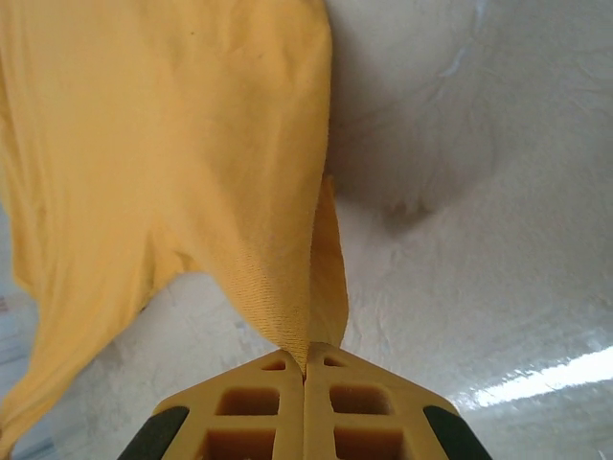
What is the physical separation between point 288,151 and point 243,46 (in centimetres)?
7.6

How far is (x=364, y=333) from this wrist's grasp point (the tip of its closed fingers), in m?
0.10

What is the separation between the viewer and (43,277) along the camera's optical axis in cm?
46.8

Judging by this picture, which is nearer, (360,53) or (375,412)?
(375,412)

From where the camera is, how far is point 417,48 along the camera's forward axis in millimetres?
146

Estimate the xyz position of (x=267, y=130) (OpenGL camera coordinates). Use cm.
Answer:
(-1.7, 4.5, -17.6)

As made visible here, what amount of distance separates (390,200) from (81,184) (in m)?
0.33

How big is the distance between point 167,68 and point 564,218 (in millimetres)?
229

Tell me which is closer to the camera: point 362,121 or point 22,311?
point 362,121

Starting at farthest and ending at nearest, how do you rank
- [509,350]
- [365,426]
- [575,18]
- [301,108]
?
1. [301,108]
2. [509,350]
3. [575,18]
4. [365,426]

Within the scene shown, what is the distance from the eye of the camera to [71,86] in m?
0.35

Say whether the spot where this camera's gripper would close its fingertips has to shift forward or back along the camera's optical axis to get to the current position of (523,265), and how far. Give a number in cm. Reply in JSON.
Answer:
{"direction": "forward", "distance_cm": 4.1}

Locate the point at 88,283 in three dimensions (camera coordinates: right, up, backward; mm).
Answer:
(-216, -56, -376)

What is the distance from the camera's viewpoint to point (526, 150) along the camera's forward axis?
0.13 m

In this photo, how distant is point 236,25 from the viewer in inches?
7.78

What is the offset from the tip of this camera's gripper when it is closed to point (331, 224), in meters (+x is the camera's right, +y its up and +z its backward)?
(0.011, 0.035, -0.068)

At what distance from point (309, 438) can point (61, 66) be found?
1.386 ft

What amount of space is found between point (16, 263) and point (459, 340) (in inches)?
23.15

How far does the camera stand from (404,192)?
0.16 meters

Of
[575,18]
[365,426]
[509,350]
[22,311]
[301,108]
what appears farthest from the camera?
[22,311]

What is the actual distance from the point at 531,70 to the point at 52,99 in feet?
1.42

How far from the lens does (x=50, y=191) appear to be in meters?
0.42

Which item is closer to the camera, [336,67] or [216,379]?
[216,379]

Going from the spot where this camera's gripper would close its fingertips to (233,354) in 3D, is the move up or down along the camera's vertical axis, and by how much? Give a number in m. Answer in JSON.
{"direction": "down", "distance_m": 0.053}

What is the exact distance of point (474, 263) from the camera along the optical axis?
5.72 inches

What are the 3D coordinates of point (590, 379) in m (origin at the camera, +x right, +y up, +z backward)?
(0.097, -0.051, -0.127)

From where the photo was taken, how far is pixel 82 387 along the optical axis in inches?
19.57
